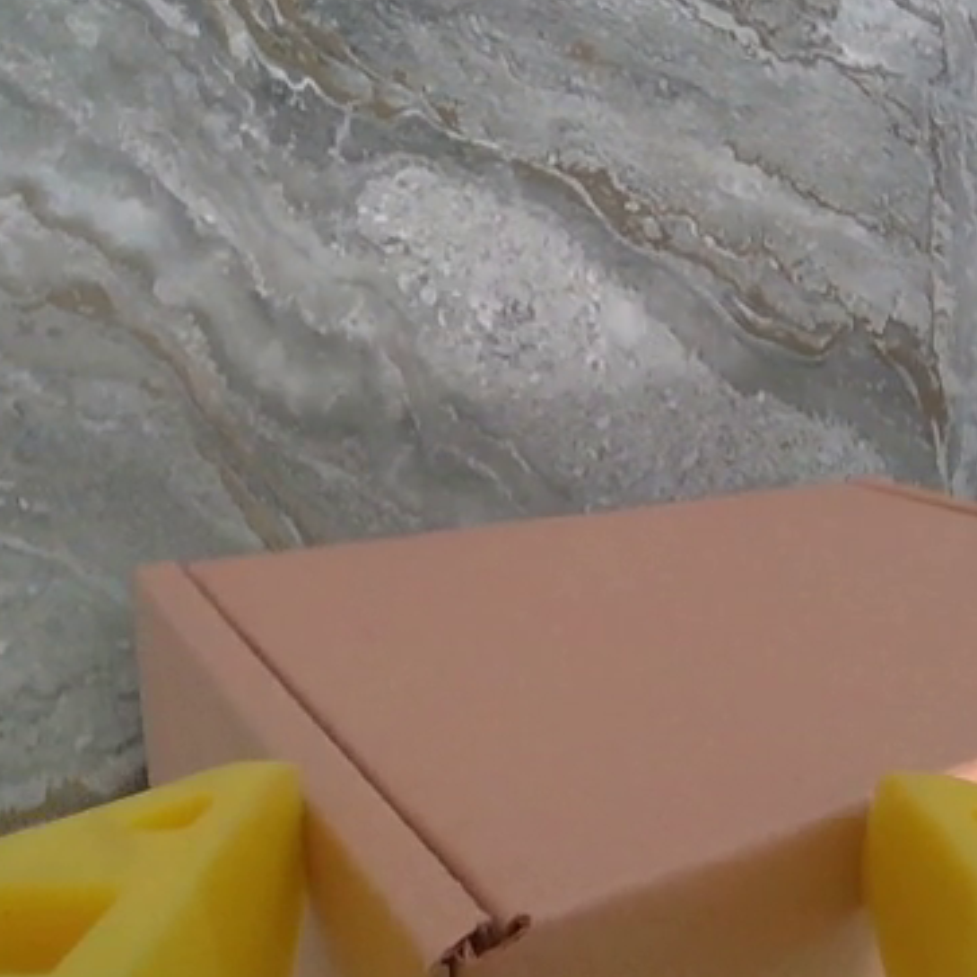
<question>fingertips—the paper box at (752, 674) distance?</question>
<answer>I estimate 35 millimeters.</answer>
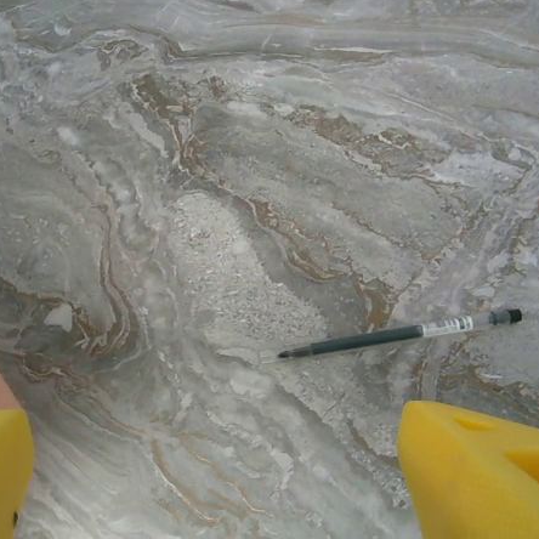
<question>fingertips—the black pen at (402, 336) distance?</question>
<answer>I estimate 194 millimeters.</answer>
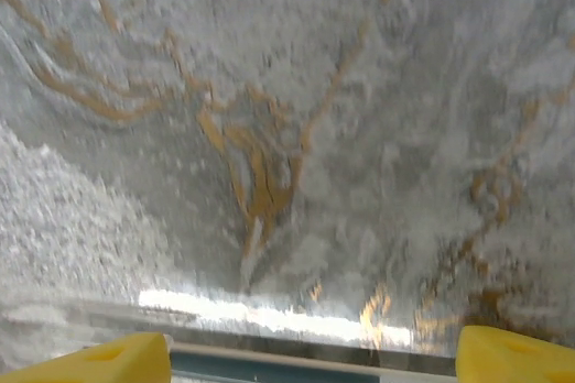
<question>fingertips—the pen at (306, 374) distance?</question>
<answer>I estimate 20 millimeters.</answer>
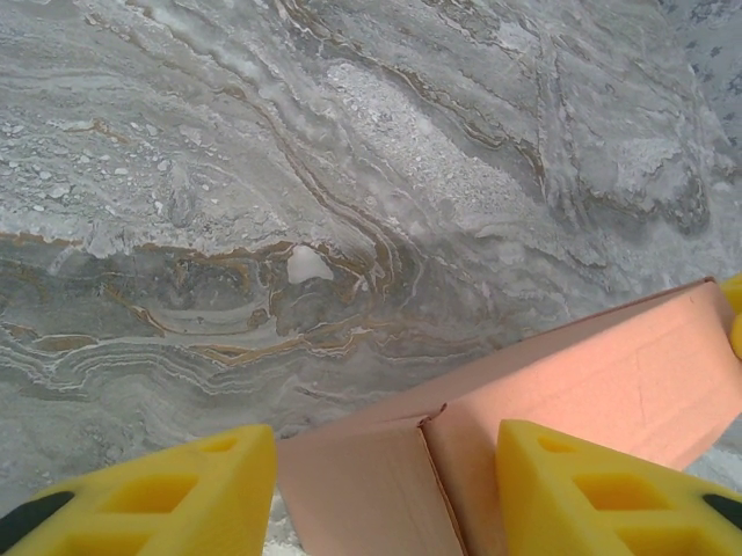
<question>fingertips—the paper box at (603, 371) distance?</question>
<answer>I estimate 65 millimeters.</answer>
